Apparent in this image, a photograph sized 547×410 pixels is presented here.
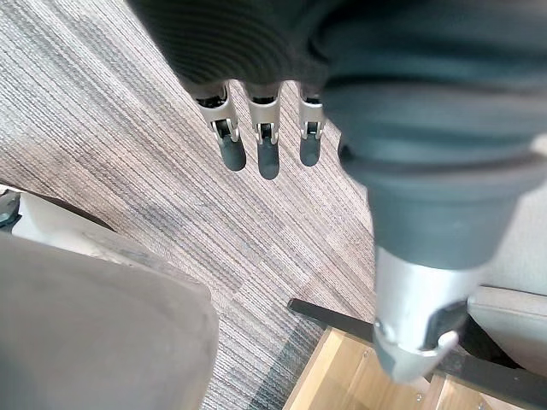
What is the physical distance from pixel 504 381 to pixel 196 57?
0.298 m

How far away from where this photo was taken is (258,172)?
1.532 feet

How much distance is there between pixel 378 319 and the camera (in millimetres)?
65

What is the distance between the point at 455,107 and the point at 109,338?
14.5cm

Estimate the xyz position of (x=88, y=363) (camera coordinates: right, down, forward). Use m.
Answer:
(-0.071, 0.056, 0.094)

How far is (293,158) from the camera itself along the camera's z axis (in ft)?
1.678

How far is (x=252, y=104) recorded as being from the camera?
0.140 metres

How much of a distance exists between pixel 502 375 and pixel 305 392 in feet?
0.792

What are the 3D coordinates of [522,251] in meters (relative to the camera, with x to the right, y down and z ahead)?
(0.427, 0.072, 0.455)

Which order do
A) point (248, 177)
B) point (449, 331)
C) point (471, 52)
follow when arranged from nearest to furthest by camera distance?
point (471, 52)
point (449, 331)
point (248, 177)

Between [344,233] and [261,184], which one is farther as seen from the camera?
[344,233]

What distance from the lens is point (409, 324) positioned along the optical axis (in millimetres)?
57

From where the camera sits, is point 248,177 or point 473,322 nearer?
point 248,177

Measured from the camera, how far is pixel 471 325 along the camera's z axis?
581 millimetres

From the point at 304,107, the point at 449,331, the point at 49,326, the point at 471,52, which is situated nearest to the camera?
the point at 471,52

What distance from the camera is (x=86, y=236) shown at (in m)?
0.209

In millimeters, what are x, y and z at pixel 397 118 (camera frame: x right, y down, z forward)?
(19, -15, 41)

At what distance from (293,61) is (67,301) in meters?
0.131

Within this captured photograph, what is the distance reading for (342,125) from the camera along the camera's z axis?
0.164 ft

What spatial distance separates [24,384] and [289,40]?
115 millimetres

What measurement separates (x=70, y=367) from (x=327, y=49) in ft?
0.400

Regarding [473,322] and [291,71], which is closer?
[291,71]

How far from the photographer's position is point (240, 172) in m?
0.448
